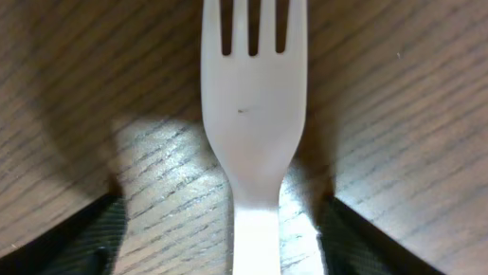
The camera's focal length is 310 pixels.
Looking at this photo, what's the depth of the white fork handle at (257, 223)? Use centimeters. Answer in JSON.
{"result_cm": 8.9}

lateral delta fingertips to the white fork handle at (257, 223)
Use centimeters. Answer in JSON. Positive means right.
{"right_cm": 1.1}

